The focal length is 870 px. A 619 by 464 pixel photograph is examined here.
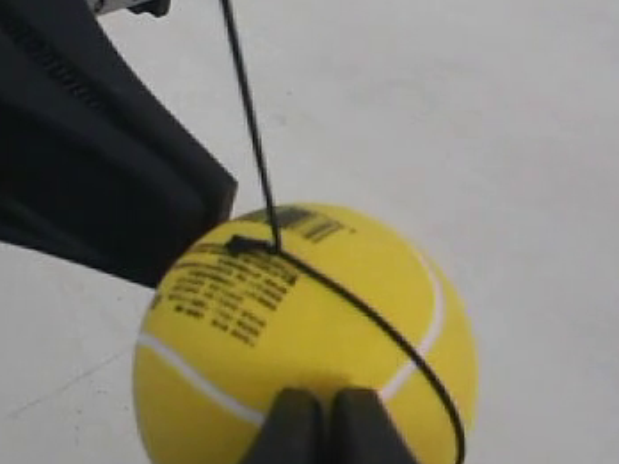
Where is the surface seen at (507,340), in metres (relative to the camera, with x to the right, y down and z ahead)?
(0.070, 0.038, 0.309)

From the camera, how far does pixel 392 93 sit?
1.424ft

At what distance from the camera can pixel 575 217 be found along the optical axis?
0.352 m

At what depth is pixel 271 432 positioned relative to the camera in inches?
3.99

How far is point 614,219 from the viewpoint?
0.350m

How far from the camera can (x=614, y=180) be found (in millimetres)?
368

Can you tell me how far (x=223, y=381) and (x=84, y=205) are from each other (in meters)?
0.051

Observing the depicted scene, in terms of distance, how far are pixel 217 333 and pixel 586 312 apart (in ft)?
0.742

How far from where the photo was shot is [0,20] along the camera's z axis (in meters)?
0.151

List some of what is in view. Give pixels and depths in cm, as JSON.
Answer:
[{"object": "ball", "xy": [305, 313], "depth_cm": 11.9}]

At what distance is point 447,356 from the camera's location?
0.123 meters

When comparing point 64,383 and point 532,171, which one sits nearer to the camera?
point 64,383

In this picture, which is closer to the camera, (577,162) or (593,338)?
(593,338)

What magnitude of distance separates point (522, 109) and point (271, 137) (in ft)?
0.393

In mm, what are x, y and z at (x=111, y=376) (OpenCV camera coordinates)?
(-70, 51, 316)

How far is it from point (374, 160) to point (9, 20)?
0.842 feet

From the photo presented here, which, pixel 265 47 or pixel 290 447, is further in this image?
pixel 265 47

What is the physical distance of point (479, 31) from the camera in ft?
1.548
